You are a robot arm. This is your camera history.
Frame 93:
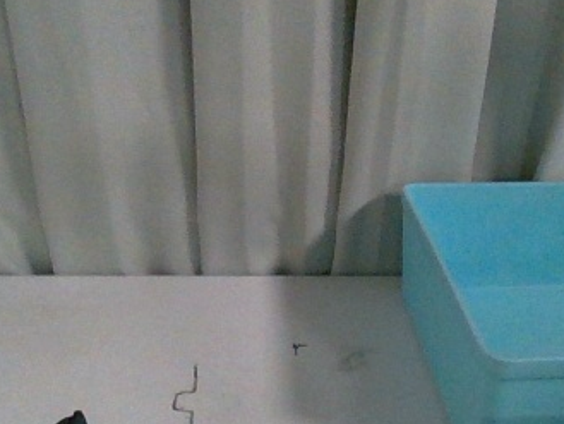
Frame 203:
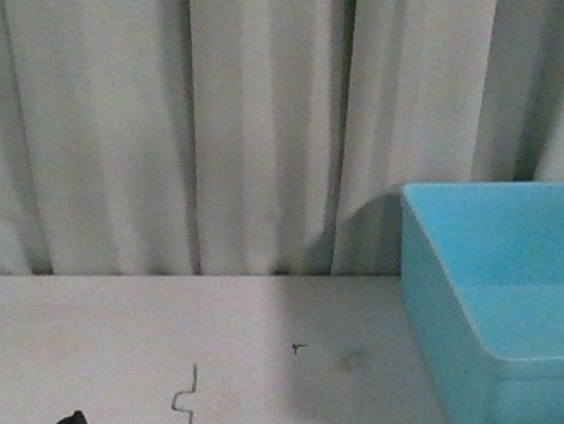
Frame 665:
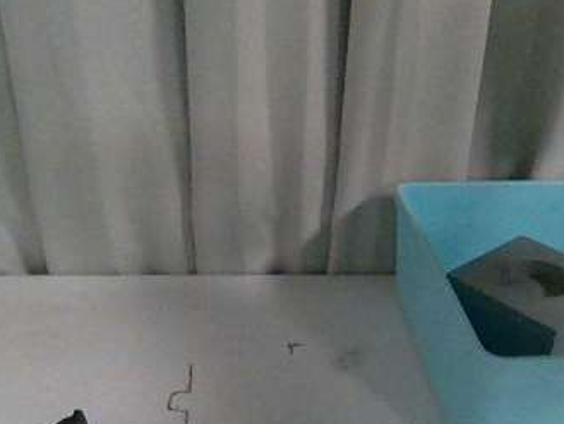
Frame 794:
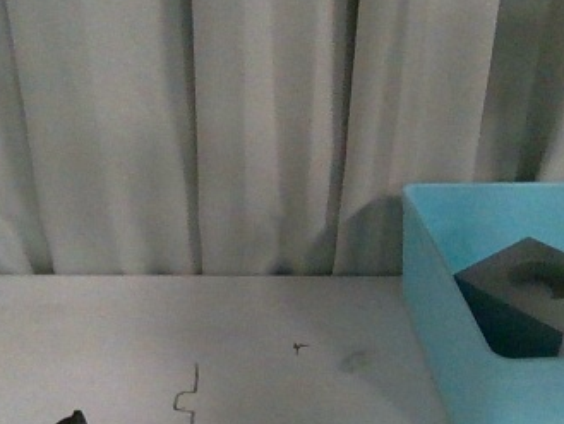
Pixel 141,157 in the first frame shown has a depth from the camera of 57 centimeters.
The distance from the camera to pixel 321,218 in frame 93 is 60 centimeters.
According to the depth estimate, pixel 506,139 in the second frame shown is 58 centimeters from the camera.
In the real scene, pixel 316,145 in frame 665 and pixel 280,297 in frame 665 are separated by 14 centimeters, point to point.
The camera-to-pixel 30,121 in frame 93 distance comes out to 55 centimeters.
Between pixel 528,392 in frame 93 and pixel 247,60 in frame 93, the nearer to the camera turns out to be pixel 528,392 in frame 93.
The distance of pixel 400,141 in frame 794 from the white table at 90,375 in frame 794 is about 30 centimeters.
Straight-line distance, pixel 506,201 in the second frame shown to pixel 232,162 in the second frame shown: 23 centimeters.
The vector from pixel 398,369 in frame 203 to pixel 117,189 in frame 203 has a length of 27 centimeters.
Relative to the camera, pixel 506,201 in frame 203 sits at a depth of 58 centimeters.
